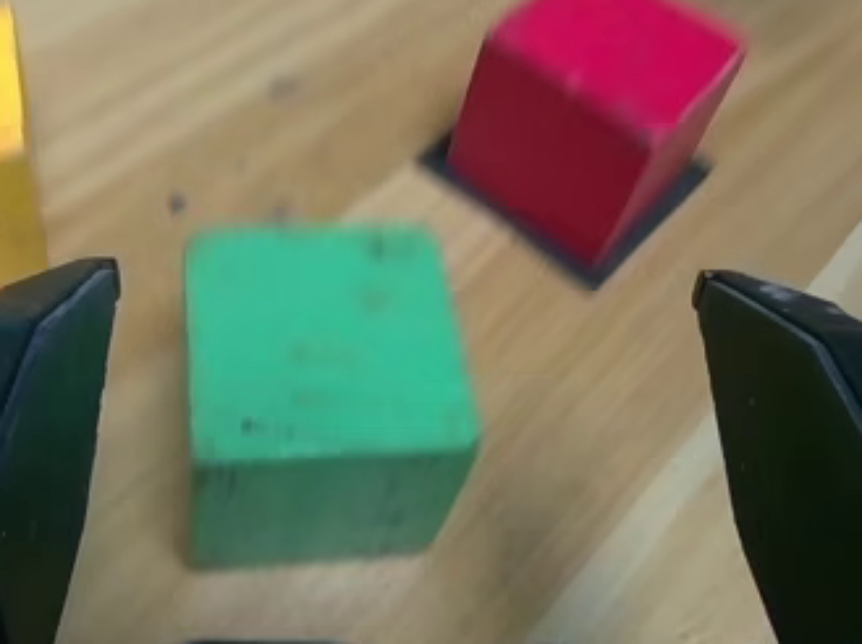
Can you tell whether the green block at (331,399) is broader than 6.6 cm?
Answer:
no
